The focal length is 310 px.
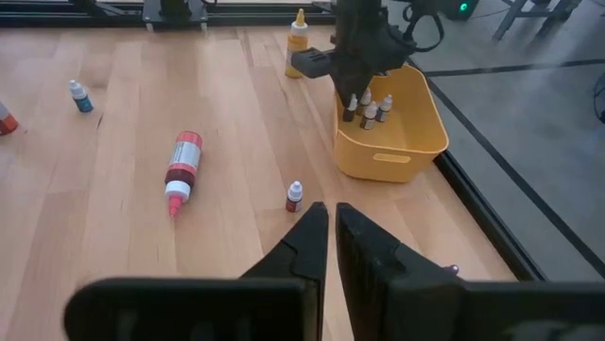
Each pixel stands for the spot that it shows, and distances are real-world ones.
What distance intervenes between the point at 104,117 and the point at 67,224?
18.3 centimetres

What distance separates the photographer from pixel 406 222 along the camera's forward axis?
40.0cm

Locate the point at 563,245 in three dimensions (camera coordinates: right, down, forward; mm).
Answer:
(1224, 346, 1400)

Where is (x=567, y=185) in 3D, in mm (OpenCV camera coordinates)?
(1485, 81, 1674)

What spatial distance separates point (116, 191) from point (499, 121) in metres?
2.268

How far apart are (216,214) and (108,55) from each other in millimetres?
410

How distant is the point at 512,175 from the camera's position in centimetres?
167.3

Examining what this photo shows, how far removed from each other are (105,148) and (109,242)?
0.495ft

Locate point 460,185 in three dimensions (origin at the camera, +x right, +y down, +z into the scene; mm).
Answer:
(232, 21, 437)

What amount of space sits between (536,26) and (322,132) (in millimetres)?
3966

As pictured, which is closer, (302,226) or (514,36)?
(302,226)

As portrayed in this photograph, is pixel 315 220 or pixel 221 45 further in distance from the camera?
pixel 221 45

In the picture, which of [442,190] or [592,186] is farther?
[592,186]

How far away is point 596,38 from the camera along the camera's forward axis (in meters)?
3.149

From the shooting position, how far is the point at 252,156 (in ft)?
1.451

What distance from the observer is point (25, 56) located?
0.529 meters

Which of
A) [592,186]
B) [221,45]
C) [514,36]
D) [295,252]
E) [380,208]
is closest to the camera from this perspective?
[295,252]

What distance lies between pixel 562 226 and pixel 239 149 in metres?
1.734

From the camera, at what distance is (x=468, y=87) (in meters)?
2.263

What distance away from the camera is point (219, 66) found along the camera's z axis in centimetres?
58.0

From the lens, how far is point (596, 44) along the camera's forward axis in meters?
3.042

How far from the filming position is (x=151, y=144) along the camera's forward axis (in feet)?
1.423

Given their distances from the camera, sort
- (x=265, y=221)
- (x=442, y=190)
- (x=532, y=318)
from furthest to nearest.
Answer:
(x=442, y=190), (x=265, y=221), (x=532, y=318)
